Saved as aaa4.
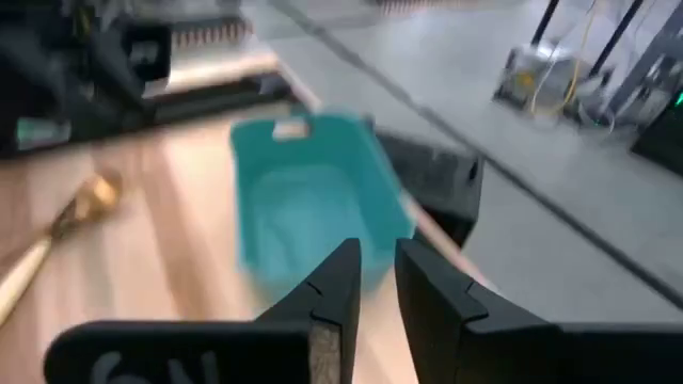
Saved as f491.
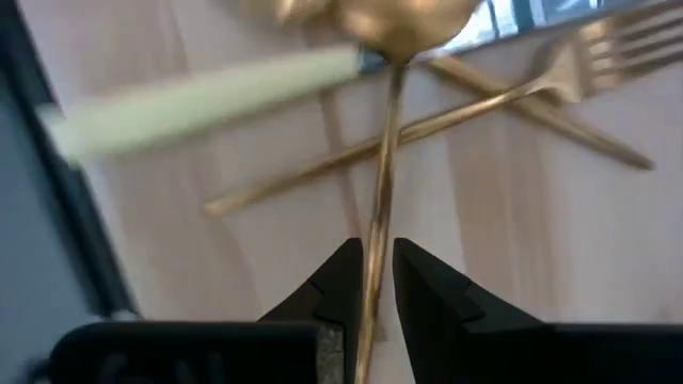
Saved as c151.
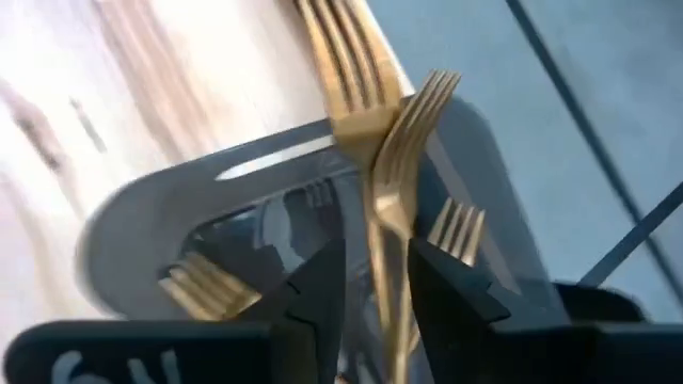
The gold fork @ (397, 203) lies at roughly 127 mm from the camera.
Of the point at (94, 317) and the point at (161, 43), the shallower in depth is the point at (94, 317).
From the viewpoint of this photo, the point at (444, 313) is 76 mm away.
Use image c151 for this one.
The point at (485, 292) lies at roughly 69 mm from the camera.
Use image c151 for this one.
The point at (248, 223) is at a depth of 178 mm.
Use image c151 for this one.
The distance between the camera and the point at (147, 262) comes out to 161 mm.
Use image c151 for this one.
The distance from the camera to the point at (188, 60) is 181 mm.
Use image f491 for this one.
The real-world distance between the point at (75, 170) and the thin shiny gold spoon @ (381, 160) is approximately 119 mm.
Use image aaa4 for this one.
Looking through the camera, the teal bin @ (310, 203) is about 403 mm away.
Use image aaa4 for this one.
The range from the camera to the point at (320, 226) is 379 mm.
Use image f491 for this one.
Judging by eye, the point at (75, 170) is 134 mm from the camera.
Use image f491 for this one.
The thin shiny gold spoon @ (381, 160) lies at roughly 128 mm from the camera.
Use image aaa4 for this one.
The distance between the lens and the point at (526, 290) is 1300 mm.
